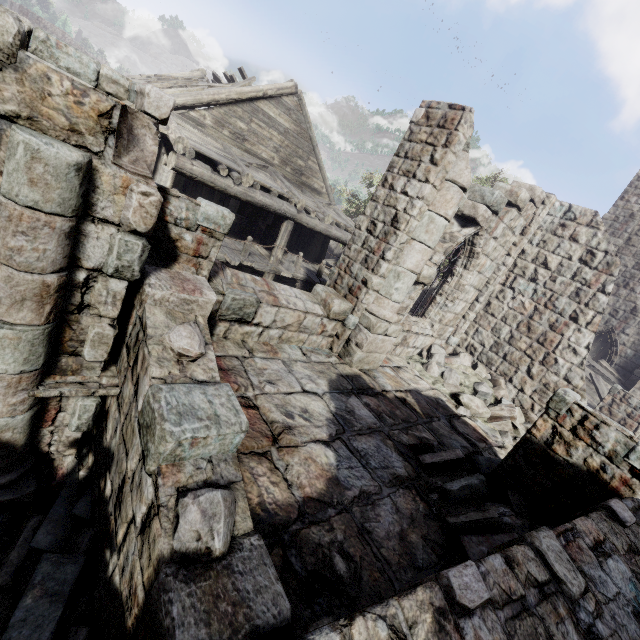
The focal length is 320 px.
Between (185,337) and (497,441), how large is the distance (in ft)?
24.0

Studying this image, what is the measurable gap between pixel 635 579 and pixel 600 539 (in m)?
0.30

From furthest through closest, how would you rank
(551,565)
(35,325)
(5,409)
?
(5,409), (35,325), (551,565)

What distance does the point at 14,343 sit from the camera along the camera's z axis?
2758 millimetres

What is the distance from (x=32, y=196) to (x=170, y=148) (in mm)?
9647

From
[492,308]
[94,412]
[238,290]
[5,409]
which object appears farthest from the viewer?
[492,308]

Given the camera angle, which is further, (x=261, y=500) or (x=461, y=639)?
(x=261, y=500)

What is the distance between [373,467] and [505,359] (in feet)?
24.1

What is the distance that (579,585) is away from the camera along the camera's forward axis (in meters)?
2.27

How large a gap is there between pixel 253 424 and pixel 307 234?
15102 mm

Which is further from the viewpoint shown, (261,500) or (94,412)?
(94,412)

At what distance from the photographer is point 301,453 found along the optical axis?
4.03 metres

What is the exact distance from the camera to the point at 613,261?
8320 mm

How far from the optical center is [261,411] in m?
4.38

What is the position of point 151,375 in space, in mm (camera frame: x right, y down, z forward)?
(-1543, 508, 2930)

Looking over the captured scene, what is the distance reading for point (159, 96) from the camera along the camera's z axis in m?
3.20

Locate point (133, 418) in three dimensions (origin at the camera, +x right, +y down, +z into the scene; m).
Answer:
(-1.80, 0.95, 3.08)

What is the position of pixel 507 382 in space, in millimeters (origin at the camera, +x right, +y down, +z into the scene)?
(5676, 1892, 9688)

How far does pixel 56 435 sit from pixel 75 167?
3.06 metres

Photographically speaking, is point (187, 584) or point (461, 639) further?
point (187, 584)

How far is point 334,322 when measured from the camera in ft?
23.3

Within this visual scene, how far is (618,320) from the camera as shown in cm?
1550

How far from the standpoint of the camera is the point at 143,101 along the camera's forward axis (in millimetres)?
3197
